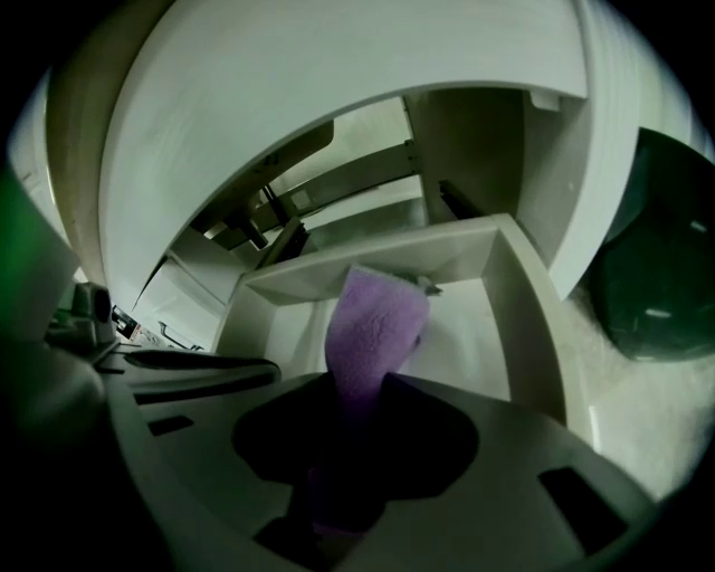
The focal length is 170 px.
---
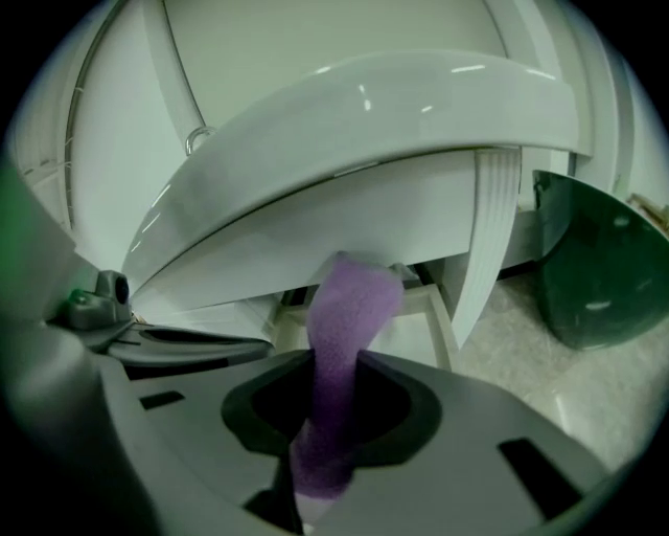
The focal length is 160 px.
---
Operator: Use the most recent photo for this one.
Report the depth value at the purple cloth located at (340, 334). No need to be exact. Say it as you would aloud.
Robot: four inches
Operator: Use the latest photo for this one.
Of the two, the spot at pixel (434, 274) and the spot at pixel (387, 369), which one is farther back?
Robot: the spot at pixel (434, 274)
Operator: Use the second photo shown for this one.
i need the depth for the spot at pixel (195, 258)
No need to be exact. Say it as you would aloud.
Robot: six inches
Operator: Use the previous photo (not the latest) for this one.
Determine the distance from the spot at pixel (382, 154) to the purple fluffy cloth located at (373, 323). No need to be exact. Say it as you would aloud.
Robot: seventeen inches
